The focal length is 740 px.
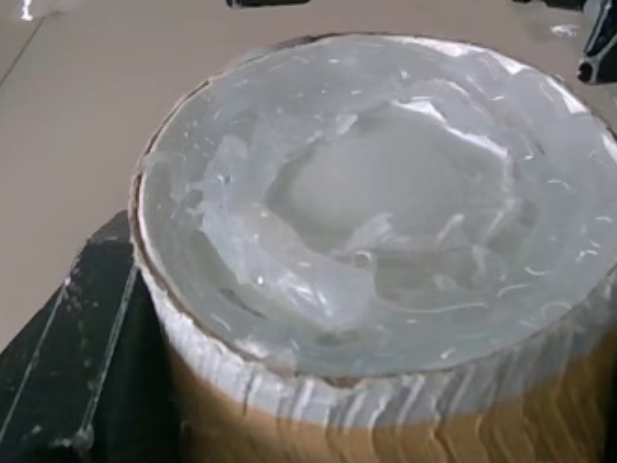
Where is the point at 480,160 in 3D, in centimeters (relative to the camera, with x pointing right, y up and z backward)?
(1.9, 0.8, -8.0)

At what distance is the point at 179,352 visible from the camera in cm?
6.9

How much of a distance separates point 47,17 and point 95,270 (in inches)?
20.77

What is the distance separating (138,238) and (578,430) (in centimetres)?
4.6

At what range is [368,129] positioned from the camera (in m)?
0.084

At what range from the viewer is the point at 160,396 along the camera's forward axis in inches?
2.89

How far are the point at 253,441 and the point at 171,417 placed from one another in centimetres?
1.2

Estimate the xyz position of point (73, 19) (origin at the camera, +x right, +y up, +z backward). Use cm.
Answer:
(-17.5, 15.8, -53.3)

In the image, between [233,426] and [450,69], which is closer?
[233,426]

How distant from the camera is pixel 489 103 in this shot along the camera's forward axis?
0.086 m

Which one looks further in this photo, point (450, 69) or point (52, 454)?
point (450, 69)

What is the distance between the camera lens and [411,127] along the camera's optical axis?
0.276ft

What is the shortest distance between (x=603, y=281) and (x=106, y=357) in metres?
0.044

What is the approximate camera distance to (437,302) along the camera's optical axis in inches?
2.61

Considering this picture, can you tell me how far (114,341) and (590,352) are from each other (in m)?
0.042

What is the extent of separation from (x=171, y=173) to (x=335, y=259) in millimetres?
21

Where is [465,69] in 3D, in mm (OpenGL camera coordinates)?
(20, 20, -91)

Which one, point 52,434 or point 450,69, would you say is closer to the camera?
point 52,434

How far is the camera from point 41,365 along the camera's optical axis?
0.213 feet

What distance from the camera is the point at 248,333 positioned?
61 millimetres

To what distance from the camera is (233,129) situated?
3.30 inches
